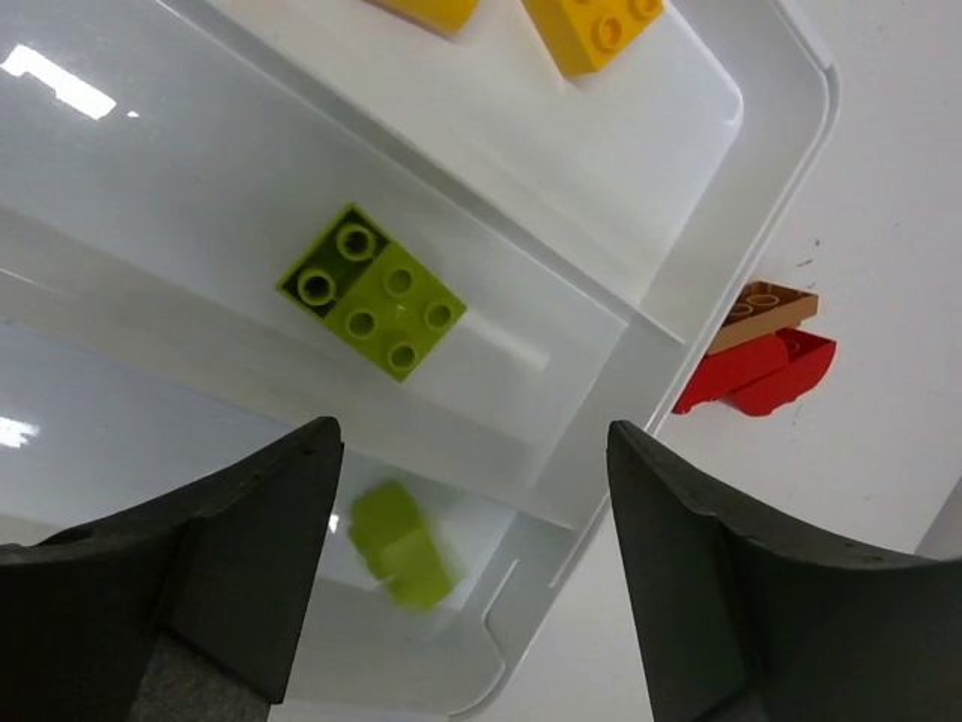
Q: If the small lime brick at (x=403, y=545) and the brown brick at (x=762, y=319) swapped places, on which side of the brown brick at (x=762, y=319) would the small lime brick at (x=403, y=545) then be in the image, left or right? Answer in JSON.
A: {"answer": "right"}
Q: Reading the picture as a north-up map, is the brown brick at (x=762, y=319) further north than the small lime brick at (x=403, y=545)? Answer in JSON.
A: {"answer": "yes"}
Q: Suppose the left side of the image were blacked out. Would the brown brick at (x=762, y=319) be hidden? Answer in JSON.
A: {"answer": "no"}
